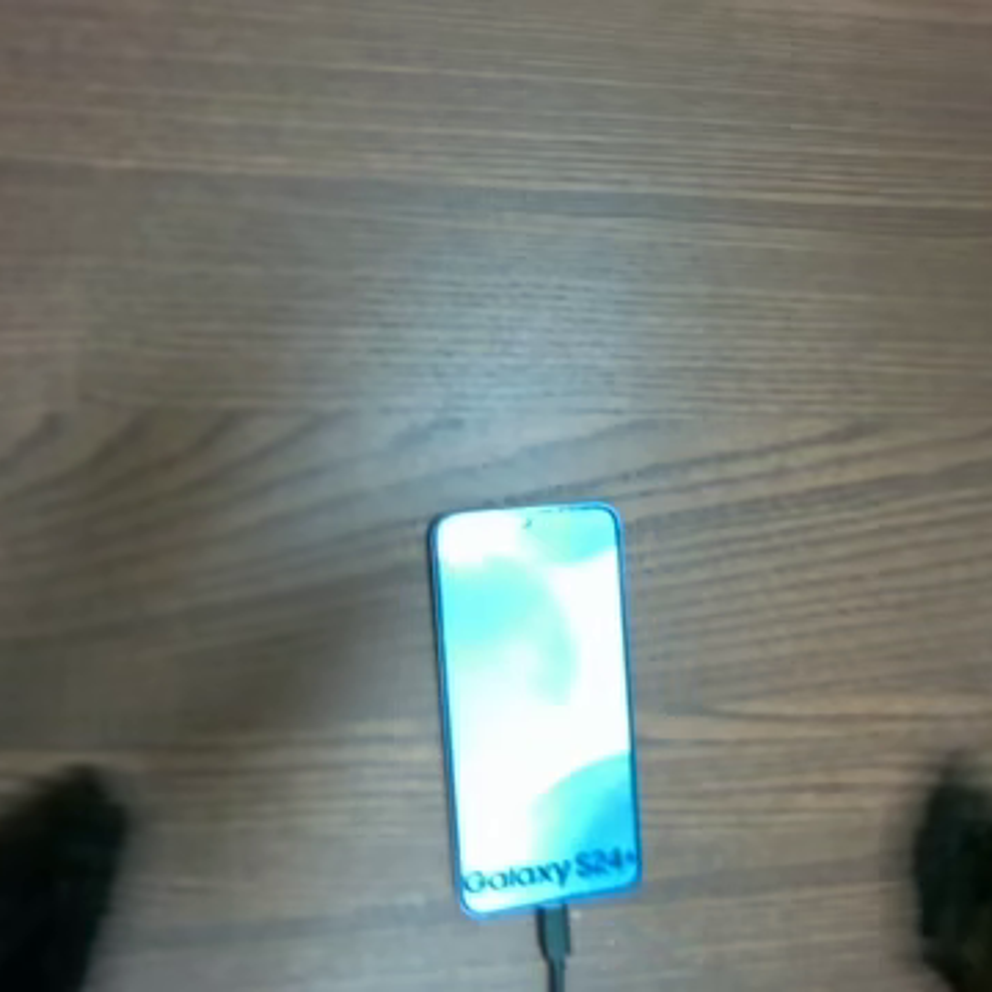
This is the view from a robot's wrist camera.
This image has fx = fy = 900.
Q1. Please find the distance between the phone at x=530, y=563 and the gripper's fingertips.
(A) 25.6 centimeters (B) 54.6 centimeters (C) 116.5 centimeters
A1. (A) 25.6 centimeters

